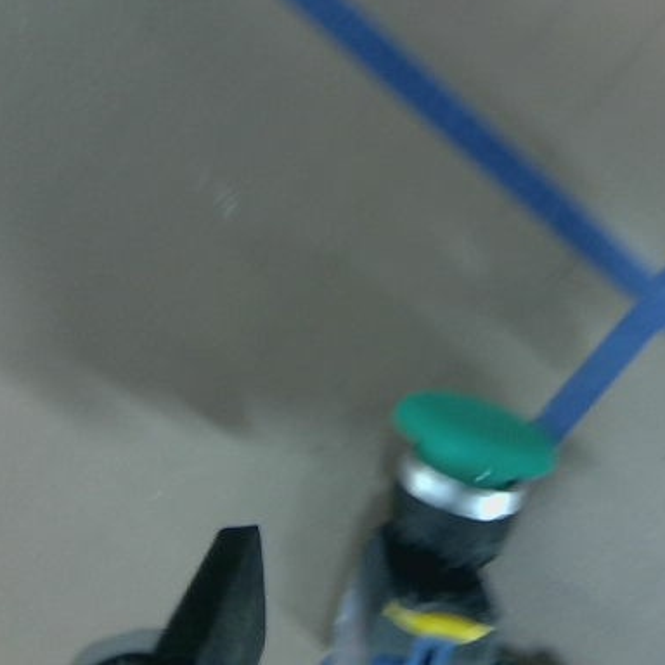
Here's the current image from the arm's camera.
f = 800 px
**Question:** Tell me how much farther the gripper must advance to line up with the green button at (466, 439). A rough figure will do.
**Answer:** 2 centimetres

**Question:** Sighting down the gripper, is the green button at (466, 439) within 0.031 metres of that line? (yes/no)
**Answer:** yes

